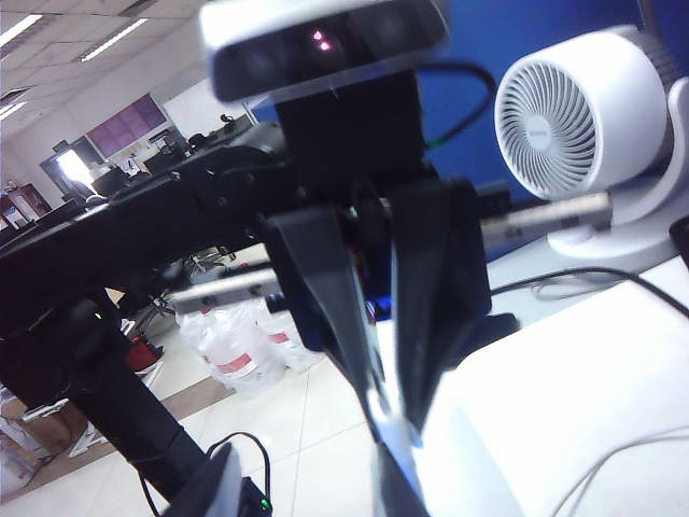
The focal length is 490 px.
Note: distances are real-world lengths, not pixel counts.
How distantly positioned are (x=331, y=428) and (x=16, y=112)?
506.3cm

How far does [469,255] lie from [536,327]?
1.578 ft

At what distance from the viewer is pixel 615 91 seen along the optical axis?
55.9 centimetres

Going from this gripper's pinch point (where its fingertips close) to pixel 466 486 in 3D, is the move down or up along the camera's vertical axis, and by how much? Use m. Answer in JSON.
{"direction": "down", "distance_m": 0.187}

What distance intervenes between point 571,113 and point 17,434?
3258mm

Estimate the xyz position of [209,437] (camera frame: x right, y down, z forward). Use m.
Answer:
(-0.647, 0.828, 2.252)

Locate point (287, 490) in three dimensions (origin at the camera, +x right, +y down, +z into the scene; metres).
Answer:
(-0.217, 0.807, 1.699)

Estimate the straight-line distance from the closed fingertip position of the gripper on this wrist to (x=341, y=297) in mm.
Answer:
60

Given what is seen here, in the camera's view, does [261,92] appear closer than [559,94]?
Yes

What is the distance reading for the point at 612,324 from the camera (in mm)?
553

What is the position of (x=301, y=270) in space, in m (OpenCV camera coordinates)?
(-0.017, 0.005, 0.166)

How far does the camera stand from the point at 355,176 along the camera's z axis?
19.2 centimetres

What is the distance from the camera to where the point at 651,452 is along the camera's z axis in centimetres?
41.4

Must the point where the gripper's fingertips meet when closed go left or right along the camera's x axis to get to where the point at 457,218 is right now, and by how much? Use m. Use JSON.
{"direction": "right", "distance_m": 0.046}

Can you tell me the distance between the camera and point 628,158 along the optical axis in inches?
23.31

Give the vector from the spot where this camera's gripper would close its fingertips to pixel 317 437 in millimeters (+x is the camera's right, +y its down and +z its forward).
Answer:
(-118, 647, 1763)

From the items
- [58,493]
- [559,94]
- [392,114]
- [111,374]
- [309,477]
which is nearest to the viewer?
[392,114]

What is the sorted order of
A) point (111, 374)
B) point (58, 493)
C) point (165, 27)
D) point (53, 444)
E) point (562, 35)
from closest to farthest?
point (111, 374) → point (562, 35) → point (58, 493) → point (53, 444) → point (165, 27)

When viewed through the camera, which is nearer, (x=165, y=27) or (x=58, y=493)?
(x=58, y=493)

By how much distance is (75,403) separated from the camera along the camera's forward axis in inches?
15.85

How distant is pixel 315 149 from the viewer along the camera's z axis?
0.186m

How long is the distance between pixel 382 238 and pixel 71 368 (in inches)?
12.57

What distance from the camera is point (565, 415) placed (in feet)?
1.602

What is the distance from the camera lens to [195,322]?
231.4 centimetres

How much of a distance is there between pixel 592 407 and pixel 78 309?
477 millimetres

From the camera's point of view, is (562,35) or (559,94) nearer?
(559,94)
